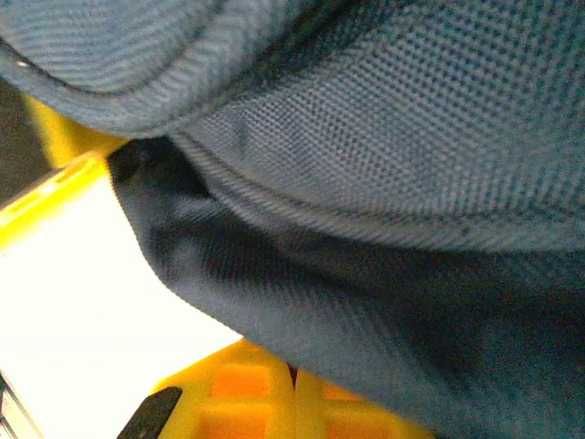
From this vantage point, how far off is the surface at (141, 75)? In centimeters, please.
6

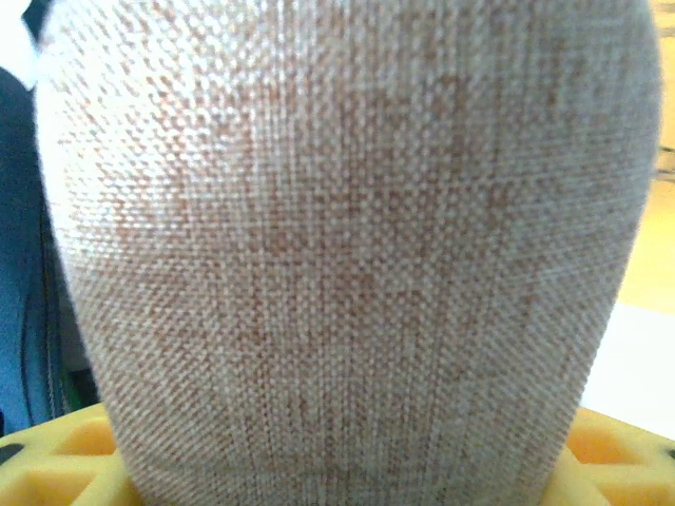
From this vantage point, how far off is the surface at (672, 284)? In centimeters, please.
15

